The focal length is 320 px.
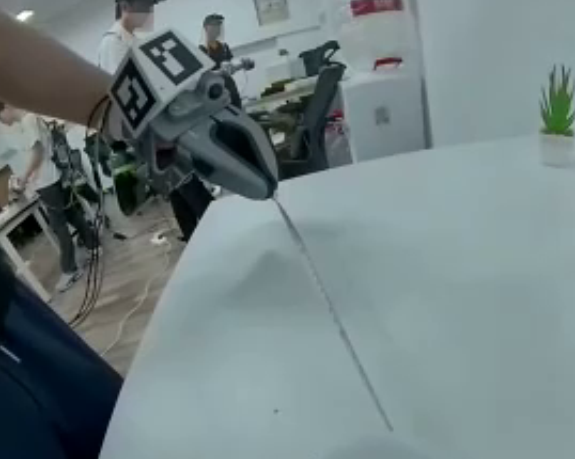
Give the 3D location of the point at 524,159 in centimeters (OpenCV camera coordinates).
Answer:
(34.7, -12.7, 41.1)

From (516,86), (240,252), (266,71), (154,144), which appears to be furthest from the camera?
(266,71)

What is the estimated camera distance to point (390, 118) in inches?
48.01

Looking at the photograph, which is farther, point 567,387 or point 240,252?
point 240,252

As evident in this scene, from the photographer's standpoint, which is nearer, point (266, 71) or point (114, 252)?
point (114, 252)

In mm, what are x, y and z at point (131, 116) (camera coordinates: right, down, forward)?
(-154, -113, 324)

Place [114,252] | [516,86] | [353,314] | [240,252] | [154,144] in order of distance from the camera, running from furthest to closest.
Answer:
[114,252]
[516,86]
[240,252]
[154,144]
[353,314]

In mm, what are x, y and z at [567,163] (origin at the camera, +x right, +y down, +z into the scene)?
(379, -118, 351)

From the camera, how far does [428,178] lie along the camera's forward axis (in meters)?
0.428

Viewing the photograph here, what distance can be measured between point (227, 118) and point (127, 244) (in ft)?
10.886

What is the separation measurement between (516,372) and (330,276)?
0.590 ft

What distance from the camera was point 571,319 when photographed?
0.160 m

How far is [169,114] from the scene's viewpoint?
0.321 meters

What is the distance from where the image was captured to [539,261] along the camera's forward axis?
0.219 metres

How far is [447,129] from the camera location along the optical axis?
993mm

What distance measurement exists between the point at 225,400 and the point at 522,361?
0.201 meters

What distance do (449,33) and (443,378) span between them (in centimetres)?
100.3

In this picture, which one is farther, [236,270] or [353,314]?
[236,270]

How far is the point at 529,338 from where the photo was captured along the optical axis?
16.2 cm

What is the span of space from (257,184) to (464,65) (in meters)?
0.761

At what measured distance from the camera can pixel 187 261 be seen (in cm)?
41.7

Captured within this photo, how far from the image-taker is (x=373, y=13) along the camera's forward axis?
1.102 m

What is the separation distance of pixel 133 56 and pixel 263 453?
1.095 ft
